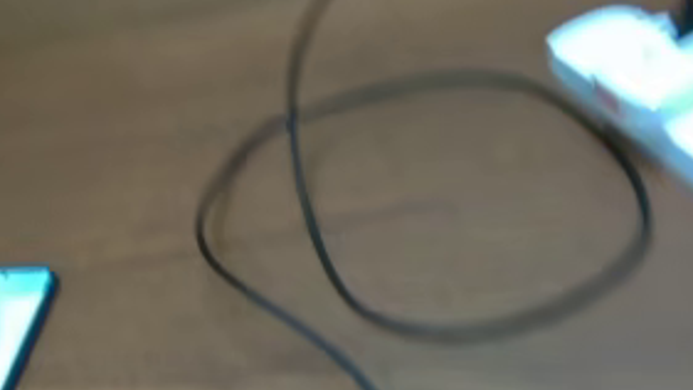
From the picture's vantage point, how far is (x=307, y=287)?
44.9 cm

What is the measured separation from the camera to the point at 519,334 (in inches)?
15.87

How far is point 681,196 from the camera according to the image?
44.2 cm

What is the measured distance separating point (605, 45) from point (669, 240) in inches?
4.37

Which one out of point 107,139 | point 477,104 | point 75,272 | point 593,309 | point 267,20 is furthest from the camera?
point 267,20

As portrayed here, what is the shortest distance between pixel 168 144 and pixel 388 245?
0.20m

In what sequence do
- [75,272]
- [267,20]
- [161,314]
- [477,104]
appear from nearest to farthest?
[161,314], [75,272], [477,104], [267,20]

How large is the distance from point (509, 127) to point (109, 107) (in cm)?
30.7

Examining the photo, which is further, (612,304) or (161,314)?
(161,314)

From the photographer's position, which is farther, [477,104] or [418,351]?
[477,104]

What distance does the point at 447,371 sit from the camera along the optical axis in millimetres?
397

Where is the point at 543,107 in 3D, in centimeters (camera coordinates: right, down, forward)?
(11.9, -5.4, 51.0)

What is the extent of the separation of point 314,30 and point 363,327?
282 millimetres

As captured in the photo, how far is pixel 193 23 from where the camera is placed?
0.67 meters

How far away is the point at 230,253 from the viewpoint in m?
0.48

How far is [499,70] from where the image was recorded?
0.54m

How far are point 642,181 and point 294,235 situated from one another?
0.19 metres

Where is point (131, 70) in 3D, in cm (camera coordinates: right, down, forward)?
(-17.9, -10.4, 64.6)

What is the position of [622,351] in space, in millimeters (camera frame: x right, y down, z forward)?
(124, 71, 387)

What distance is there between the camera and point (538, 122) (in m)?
0.50

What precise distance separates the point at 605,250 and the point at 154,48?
403 mm

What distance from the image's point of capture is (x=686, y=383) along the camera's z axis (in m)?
0.37
